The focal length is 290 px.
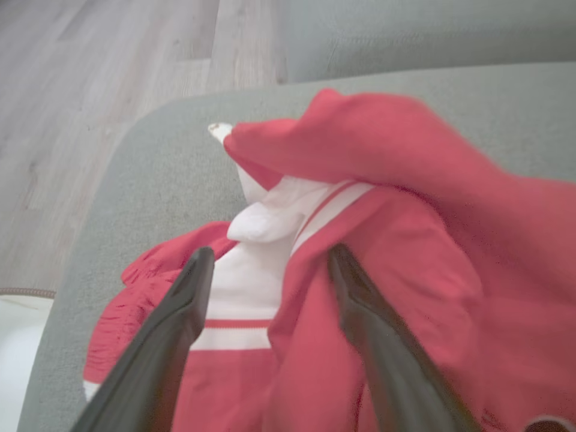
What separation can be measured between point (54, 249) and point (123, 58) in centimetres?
80.4

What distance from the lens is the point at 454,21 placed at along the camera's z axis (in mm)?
426

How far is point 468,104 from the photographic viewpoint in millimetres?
268

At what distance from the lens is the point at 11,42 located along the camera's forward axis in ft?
4.119

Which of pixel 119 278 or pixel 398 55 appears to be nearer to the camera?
pixel 119 278

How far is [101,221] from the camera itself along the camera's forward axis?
0.796ft

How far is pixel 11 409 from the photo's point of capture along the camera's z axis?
39.5 centimetres

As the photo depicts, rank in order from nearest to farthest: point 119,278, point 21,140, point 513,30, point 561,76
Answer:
point 119,278 → point 561,76 → point 513,30 → point 21,140

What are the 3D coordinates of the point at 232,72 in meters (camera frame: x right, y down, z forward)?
(-0.186, -0.480, 0.986)

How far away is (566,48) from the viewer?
0.439m

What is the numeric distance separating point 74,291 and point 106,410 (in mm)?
207

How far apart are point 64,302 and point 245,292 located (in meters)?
0.173

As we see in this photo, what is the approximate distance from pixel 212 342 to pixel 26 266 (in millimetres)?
790

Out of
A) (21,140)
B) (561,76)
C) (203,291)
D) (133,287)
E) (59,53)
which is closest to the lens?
(203,291)

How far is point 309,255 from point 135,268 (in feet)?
0.368

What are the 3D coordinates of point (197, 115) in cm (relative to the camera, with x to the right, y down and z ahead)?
(-9.5, -10.5, 30.5)

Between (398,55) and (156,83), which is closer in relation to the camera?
(398,55)

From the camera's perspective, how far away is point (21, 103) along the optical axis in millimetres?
978

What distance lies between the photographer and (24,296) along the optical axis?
432 millimetres

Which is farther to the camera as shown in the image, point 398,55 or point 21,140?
point 21,140

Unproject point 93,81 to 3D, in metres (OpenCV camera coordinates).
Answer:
(-0.697, -0.485, 1.015)

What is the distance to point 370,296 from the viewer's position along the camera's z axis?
0.268 ft

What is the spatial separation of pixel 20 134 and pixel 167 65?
54.0 centimetres
